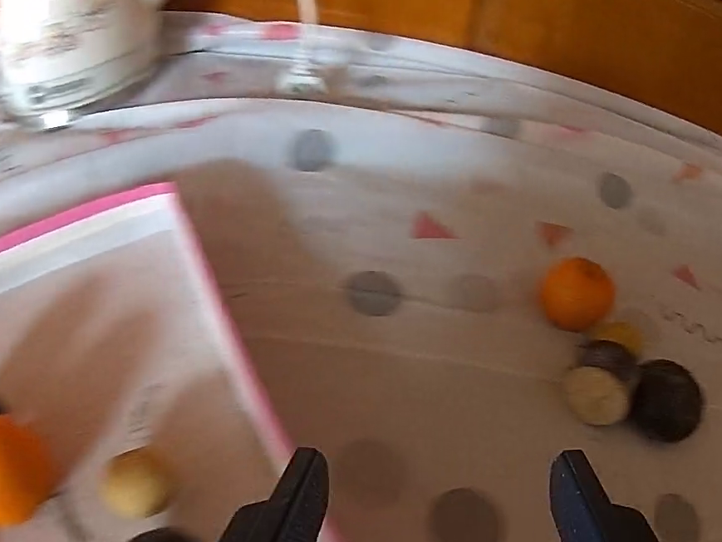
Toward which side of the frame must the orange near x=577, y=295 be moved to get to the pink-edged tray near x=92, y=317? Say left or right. left
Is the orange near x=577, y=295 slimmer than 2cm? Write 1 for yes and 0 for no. 0
